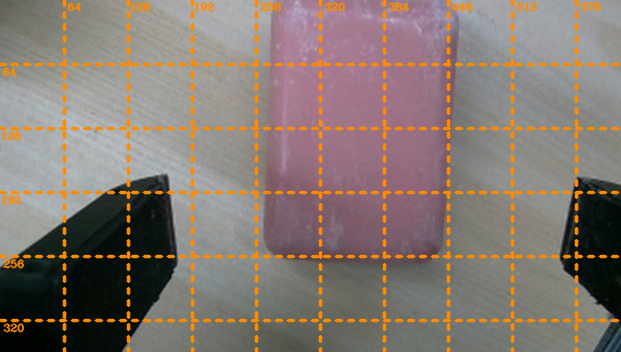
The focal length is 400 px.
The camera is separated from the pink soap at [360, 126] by 0.110m.
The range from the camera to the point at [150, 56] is 0.139m.
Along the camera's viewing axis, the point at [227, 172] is 0.143m out.
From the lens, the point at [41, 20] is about 0.139m away.
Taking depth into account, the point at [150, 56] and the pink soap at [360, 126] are 0.080m apart.
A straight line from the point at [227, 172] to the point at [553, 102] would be 0.118m long.
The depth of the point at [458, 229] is 0.143m.
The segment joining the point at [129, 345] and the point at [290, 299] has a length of 0.062m.
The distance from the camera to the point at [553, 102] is 0.135m.
